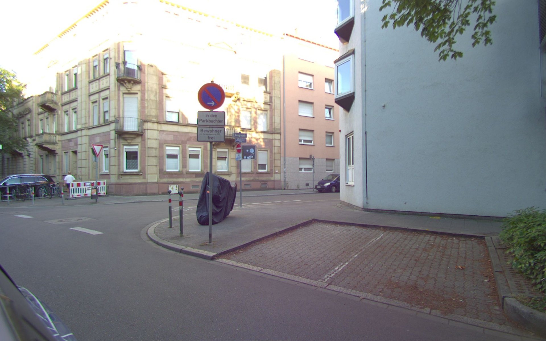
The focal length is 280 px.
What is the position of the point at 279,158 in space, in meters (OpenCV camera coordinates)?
(0.95, -0.94, 25.90)

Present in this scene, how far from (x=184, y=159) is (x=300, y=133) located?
1163cm

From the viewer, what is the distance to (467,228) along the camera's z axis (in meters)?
6.98

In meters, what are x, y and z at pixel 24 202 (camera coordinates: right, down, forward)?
(-14.81, 1.94, 17.21)

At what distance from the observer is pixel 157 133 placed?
20.3 meters

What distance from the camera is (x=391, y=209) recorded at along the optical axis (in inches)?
373

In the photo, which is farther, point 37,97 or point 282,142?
point 37,97

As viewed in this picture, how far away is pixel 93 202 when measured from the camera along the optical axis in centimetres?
1701

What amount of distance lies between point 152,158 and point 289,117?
12.9 metres

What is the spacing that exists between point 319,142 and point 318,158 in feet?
5.31

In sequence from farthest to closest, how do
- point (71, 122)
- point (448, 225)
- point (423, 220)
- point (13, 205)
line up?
point (71, 122) > point (13, 205) > point (423, 220) > point (448, 225)

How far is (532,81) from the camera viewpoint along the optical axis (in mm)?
7505

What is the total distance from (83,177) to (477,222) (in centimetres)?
2522

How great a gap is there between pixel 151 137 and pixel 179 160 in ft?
8.40

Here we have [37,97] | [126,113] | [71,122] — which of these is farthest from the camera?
[37,97]

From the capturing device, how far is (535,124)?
7472mm

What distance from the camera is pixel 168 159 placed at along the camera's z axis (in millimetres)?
23365

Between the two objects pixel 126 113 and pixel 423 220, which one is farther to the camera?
pixel 126 113

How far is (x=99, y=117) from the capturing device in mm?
21511

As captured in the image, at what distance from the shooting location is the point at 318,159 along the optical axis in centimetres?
2853

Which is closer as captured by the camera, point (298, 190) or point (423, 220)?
point (423, 220)

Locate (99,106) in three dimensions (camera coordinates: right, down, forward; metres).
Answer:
(-12.79, -4.65, 21.47)

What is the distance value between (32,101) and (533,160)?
129ft
